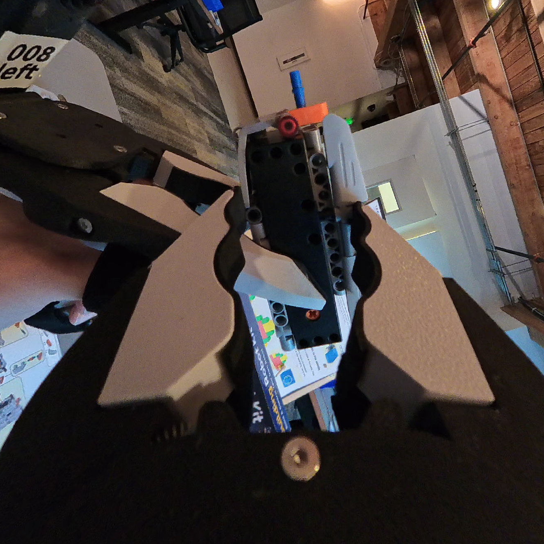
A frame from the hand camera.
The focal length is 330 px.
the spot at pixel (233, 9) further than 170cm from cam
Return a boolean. true
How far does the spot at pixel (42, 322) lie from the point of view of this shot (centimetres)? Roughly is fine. about 19cm
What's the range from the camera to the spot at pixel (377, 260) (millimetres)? about 95mm
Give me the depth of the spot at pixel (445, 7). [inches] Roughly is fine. about 155in
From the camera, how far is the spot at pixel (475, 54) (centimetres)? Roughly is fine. about 331cm
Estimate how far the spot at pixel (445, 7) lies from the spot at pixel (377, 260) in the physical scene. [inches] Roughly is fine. about 232in
